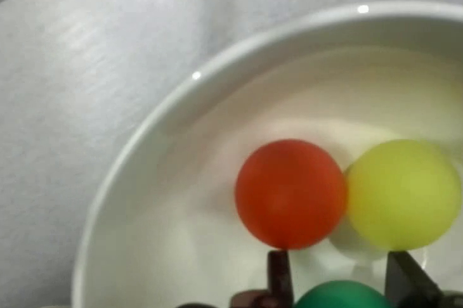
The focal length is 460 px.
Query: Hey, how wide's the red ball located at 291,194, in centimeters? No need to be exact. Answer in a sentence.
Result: The estimated width of the red ball located at 291,194 is 4 centimeters.
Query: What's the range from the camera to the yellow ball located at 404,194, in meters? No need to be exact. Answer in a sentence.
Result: From the lens, the yellow ball located at 404,194 is about 0.17 meters away.
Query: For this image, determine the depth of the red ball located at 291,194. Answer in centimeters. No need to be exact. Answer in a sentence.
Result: In camera coordinates, the red ball located at 291,194 has a depth of 16 centimeters.
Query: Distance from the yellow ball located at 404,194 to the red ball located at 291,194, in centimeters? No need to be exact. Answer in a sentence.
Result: The actual distance between the red ball located at 291,194 and the yellow ball located at 404,194 is close to 4 centimeters.
